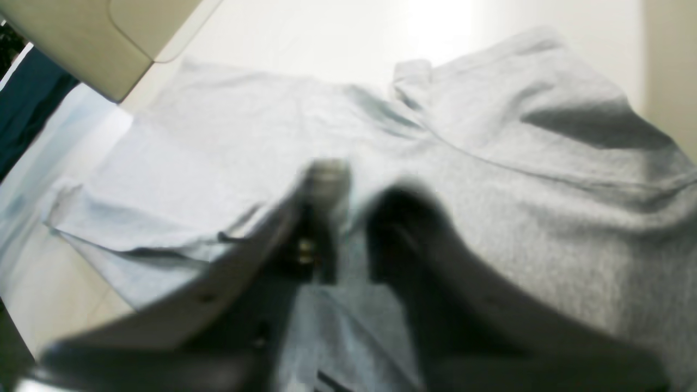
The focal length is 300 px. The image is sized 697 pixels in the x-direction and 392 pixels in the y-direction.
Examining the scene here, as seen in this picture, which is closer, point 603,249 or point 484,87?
point 603,249

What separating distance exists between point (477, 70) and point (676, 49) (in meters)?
0.14

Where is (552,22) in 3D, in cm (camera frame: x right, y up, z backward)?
(18.8, 16.1, -27.3)

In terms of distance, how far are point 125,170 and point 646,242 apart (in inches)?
21.44

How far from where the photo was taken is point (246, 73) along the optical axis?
0.41 metres

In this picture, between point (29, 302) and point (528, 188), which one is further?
point (29, 302)

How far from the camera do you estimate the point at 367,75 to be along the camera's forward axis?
0.33 m

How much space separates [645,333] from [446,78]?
237 millimetres

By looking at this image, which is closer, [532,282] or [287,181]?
[532,282]

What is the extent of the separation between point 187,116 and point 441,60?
0.34m

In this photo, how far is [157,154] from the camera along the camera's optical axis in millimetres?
398

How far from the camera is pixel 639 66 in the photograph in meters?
0.23

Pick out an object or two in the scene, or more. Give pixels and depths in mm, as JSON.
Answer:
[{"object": "beige panel", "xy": [110, 34], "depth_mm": 466}]

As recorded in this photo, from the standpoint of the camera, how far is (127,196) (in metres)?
0.38

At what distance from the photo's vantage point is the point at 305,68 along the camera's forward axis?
36.8 cm

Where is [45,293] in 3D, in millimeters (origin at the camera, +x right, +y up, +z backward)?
(-367, -118, -354)

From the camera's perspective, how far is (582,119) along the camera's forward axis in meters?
0.23

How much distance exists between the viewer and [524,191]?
21.9 centimetres
